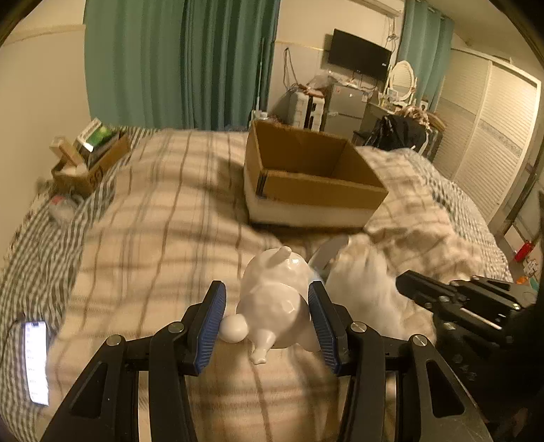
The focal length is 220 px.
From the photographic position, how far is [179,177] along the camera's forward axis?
1.074 feet

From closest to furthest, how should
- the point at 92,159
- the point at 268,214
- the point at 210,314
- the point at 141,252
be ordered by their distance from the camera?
the point at 210,314, the point at 141,252, the point at 268,214, the point at 92,159

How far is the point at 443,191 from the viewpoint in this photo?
0.44 meters

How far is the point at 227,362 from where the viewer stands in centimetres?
13.5

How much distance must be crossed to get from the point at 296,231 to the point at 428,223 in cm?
26.7

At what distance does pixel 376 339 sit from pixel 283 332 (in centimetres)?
4.8

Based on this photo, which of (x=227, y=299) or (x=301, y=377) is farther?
(x=227, y=299)

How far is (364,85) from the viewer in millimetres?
1949

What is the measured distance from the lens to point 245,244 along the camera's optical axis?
282 mm

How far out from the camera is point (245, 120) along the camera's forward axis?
2216 millimetres

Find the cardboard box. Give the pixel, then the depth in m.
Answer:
(310, 187), 0.281 m

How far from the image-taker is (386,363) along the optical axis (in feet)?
0.20

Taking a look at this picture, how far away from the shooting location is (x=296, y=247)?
34.4cm

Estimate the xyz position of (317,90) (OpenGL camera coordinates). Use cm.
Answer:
(44.4, 125.3, -178.1)

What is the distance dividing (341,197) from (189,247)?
0.709 ft

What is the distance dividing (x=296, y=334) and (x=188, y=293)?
0.12m

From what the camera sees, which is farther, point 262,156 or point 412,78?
point 412,78

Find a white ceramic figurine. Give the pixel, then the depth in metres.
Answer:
(274,301), 0.105 metres

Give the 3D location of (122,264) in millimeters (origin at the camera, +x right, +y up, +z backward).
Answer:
(-170, -48, -200)
